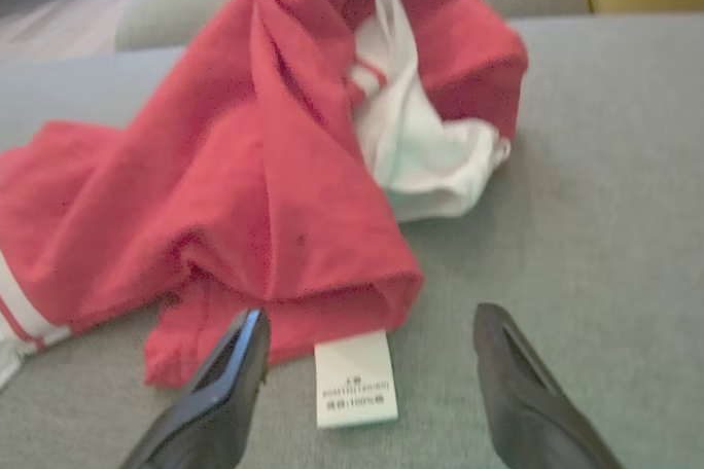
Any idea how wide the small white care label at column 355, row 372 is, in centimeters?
2.6cm
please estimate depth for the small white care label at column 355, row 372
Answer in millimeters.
173mm
